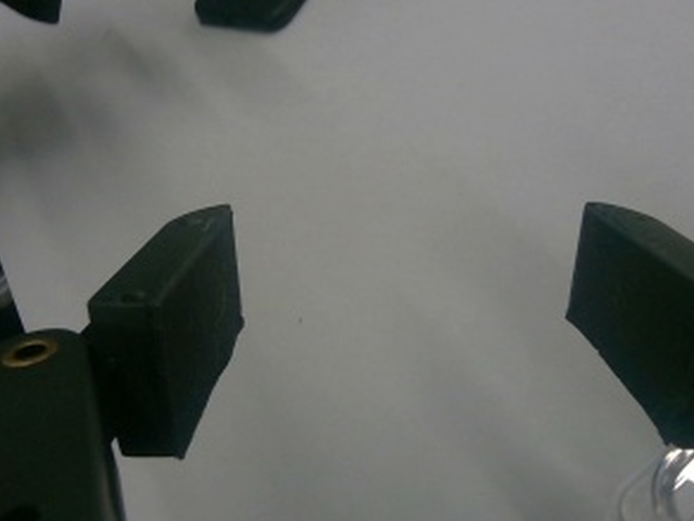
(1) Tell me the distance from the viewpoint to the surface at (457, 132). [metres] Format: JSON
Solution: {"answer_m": 0.237}
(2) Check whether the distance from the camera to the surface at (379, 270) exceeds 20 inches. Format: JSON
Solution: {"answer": false}
